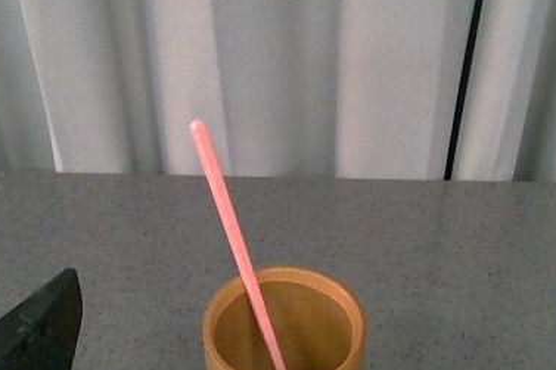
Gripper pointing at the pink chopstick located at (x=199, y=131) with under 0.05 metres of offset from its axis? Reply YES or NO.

NO

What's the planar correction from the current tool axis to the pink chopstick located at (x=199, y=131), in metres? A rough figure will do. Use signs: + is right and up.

-0.04, -0.07

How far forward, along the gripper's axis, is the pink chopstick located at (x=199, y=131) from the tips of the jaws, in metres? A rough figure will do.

0.19

